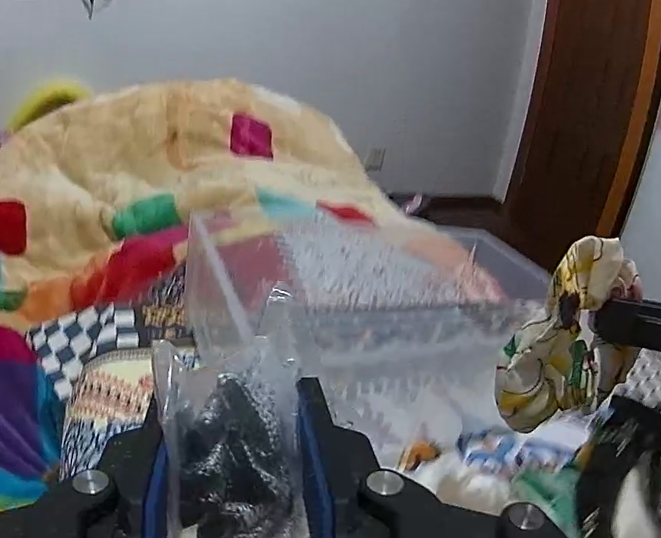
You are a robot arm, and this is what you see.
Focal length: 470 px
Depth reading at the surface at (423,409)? Roughly 0.24 m.
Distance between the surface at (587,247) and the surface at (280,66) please Roughly 1.65 m.
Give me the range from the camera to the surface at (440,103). Roughly 2.06 m.
